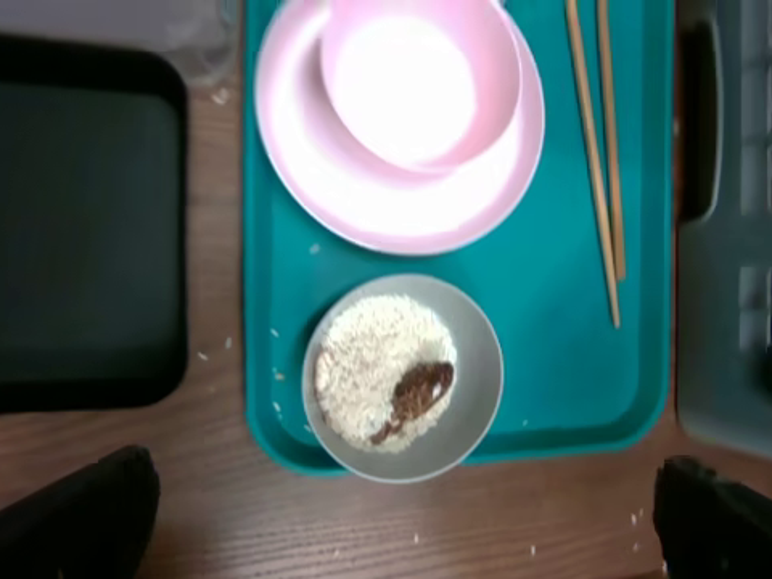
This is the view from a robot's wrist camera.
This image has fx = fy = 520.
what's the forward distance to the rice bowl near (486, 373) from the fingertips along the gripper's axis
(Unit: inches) Approximately 8.0 in.
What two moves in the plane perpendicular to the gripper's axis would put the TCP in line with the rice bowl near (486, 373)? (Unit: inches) Right: 1.9 in and down: 4.7 in.
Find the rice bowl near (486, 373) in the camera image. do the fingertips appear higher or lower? Lower.
